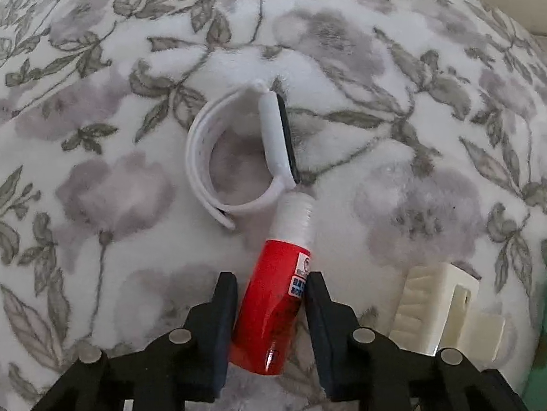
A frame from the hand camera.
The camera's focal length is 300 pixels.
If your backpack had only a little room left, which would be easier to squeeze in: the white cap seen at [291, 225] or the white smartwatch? the white cap
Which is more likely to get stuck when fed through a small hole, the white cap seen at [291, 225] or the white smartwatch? the white smartwatch
